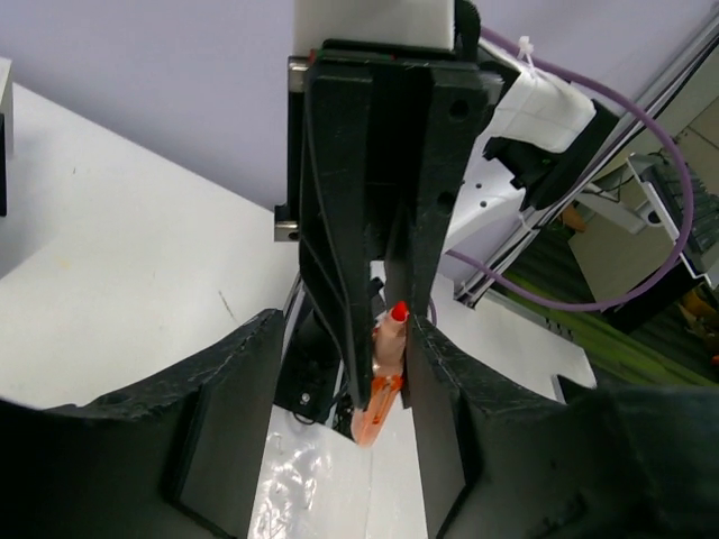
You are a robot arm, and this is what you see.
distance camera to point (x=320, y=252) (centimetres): 18.3
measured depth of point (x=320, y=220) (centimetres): 18.1
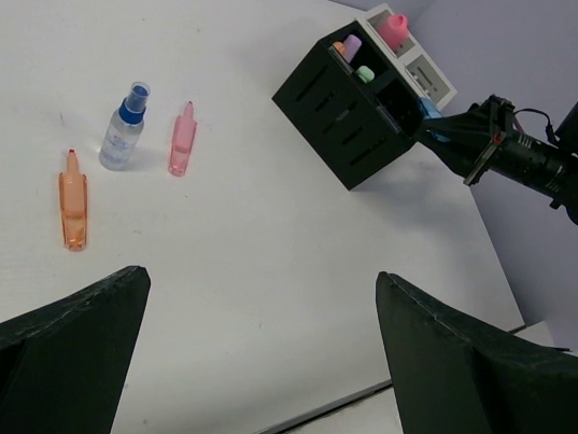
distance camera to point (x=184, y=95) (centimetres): 56.8
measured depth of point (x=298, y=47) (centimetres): 74.0
